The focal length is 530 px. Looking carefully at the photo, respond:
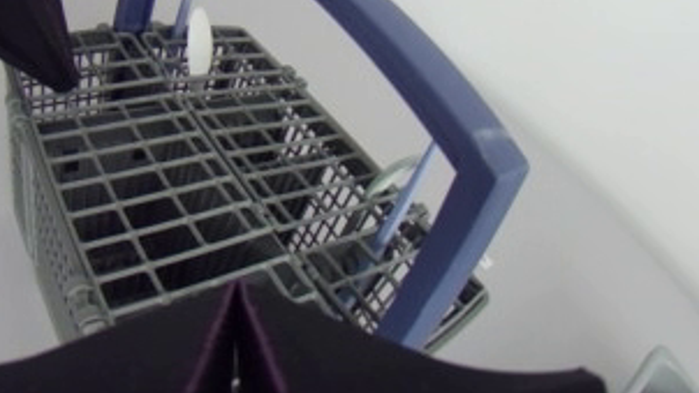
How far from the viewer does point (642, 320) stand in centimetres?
46.3

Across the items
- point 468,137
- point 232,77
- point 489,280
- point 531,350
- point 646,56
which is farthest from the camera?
point 646,56

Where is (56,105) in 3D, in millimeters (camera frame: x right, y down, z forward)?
(-124, -38, 197)

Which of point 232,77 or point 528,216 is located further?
point 528,216

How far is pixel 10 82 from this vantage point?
0.656 feet

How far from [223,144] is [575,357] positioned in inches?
13.13

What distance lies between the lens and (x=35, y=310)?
247 millimetres

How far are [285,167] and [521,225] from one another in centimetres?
33.8

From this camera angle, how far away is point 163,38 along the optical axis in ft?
0.866

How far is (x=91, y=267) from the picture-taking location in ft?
0.483

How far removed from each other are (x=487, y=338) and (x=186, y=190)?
0.874ft

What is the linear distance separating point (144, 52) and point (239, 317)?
0.203 m

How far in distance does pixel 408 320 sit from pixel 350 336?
0.065m

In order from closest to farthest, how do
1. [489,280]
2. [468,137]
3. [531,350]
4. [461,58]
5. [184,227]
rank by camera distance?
[468,137] → [184,227] → [531,350] → [489,280] → [461,58]

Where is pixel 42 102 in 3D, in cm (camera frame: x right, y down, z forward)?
(-13.0, -3.9, 19.5)

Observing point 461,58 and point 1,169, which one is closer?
point 1,169

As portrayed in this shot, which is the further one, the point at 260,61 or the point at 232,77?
the point at 260,61

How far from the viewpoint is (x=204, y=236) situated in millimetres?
184

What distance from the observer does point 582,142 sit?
24.39 inches

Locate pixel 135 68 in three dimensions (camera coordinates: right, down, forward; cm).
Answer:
(-10.3, -6.2, 23.4)

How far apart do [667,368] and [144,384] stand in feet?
1.327

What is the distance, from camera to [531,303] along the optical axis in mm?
416

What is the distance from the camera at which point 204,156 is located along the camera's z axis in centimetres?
20.7
